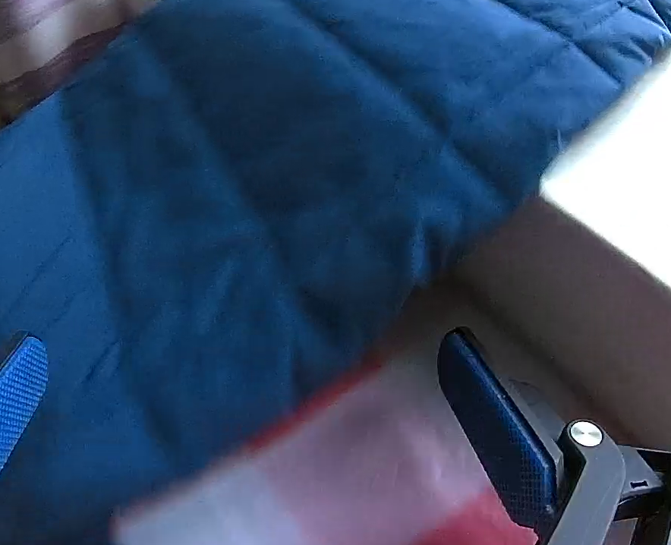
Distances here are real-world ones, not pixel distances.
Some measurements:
The vector from the spot at pixel x=411, y=448 to the spot at pixel x=448, y=317 has a length of forty-four millimetres.
The direct distance between the spot at pixel x=398, y=455 and the spot at pixel x=522, y=408 works out to fifty-eight millimetres.
Relative to the spot at pixel x=448, y=317, the spot at pixel x=55, y=45 is further back by eighty-four millimetres.
The depth at the spot at pixel x=586, y=392 is one hundred thirty-three millimetres.
As the crow flies, the spot at pixel x=477, y=424 to the spot at pixel x=586, y=392 is sixty-two millimetres.
The estimated depth of the spot at pixel x=411, y=448 from the camera is one hundred thirty-three millimetres.
